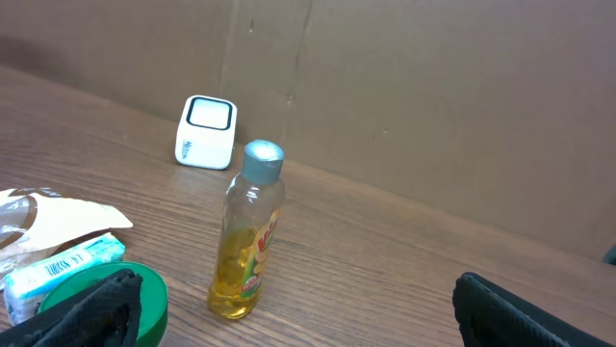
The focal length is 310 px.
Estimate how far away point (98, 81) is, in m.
0.693
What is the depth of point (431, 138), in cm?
57.8
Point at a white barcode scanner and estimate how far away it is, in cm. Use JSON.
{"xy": [206, 128], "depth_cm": 51.2}
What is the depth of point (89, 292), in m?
0.075
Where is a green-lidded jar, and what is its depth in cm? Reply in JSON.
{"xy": [155, 294], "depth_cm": 19.4}
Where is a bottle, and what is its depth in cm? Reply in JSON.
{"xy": [255, 191], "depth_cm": 23.9}
